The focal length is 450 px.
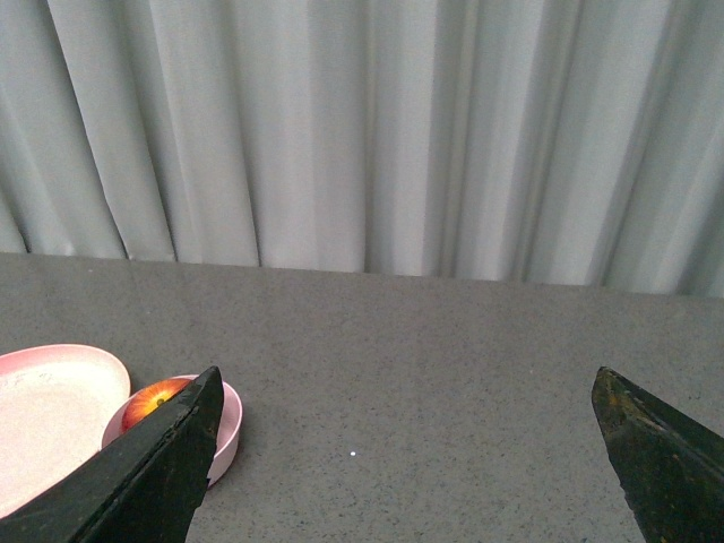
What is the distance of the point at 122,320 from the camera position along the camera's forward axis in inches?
24.46

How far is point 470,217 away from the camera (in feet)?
2.302

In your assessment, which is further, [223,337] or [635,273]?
[635,273]

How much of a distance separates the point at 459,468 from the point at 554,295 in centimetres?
35.7

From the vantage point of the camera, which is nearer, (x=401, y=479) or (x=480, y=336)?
(x=401, y=479)

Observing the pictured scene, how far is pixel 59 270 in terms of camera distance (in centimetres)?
74.1

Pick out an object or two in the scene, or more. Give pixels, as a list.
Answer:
- bowl (227, 423)

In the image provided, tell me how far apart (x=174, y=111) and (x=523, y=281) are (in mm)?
596

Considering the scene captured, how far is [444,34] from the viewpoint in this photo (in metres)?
0.556

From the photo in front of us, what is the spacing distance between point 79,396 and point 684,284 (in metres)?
0.854

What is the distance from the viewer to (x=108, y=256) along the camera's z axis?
770 mm

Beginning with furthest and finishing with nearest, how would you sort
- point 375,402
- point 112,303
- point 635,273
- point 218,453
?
1. point 635,273
2. point 112,303
3. point 375,402
4. point 218,453

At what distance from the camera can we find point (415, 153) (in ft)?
2.084

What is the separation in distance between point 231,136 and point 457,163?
330 millimetres

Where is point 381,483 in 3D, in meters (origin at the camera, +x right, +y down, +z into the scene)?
(0.017, 0.185, 0.402)

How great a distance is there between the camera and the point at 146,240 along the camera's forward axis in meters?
0.740

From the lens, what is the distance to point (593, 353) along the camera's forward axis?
0.557 metres

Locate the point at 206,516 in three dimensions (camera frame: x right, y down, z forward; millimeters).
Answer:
(-131, 201, 376)
